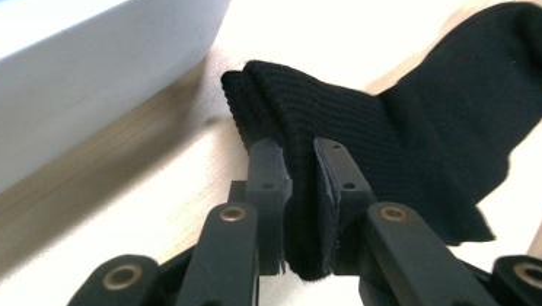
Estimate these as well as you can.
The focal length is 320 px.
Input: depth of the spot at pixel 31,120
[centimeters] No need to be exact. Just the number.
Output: 7
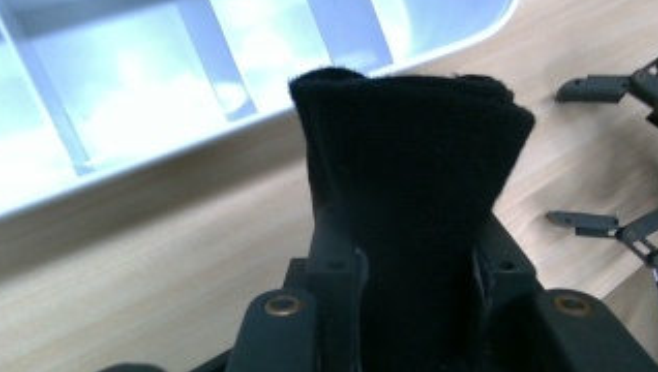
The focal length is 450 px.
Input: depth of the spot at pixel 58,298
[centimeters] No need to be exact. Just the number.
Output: 19
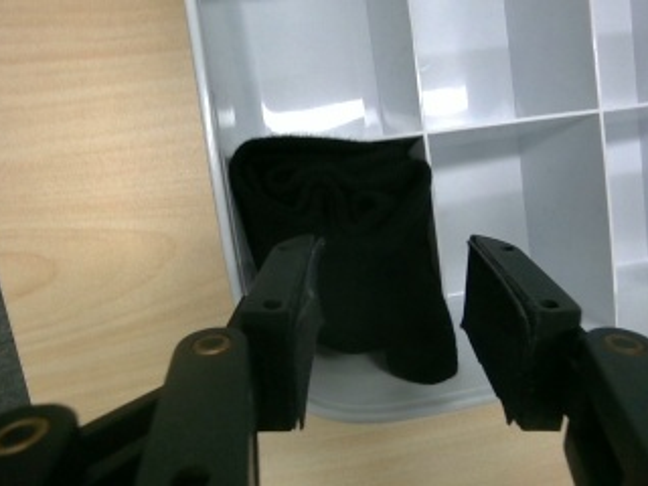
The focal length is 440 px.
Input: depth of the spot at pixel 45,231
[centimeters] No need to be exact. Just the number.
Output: 18
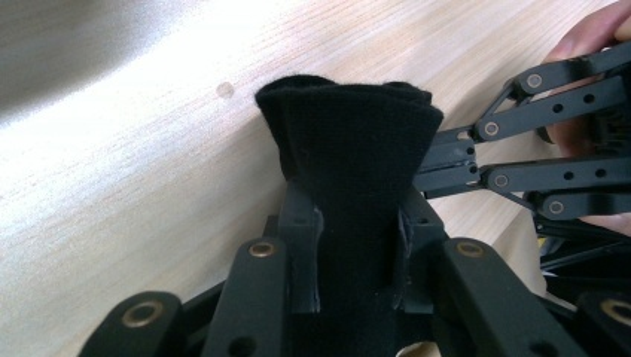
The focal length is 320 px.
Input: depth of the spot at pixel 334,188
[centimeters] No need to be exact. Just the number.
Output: 9
